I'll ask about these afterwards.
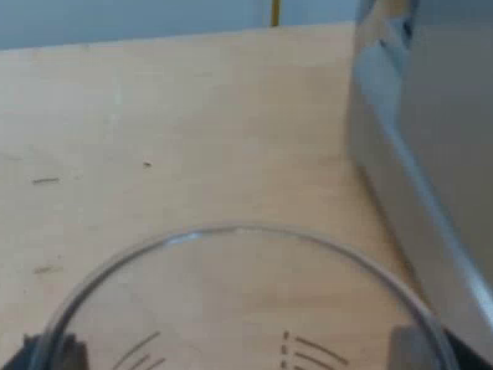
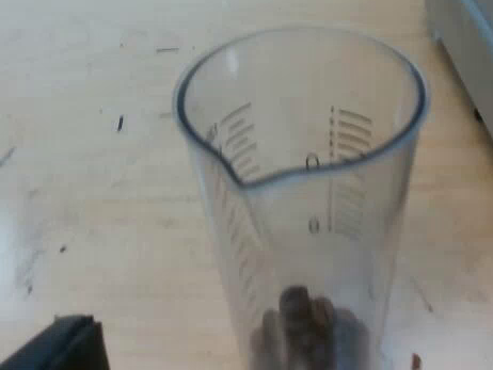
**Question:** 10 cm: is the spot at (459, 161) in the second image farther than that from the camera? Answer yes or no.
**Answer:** yes

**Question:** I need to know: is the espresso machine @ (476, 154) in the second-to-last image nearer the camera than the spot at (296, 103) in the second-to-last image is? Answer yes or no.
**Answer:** yes

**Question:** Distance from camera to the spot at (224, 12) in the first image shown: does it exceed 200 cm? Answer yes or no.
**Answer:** no

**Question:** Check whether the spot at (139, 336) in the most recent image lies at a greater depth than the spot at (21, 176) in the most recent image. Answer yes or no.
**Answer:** no

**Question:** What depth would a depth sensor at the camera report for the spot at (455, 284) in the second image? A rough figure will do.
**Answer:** Around 23 cm.

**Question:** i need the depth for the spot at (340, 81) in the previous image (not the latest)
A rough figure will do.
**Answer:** 43 cm.

